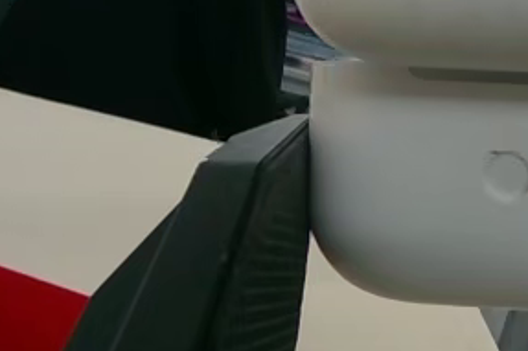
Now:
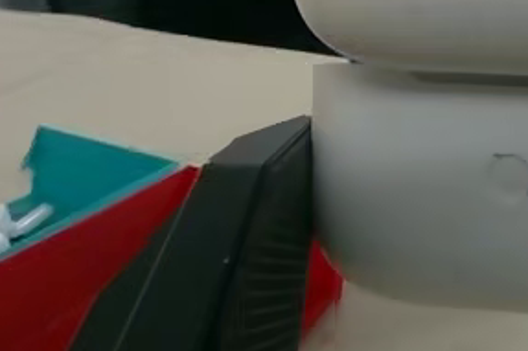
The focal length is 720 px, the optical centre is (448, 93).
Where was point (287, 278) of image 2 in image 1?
on the gripper
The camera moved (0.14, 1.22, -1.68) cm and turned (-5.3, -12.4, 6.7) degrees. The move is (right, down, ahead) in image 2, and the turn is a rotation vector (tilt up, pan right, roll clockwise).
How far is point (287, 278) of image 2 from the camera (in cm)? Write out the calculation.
Same point in image 1: it moves with the camera, so can't triangulate
Depth by eye ≈ 8.1 cm
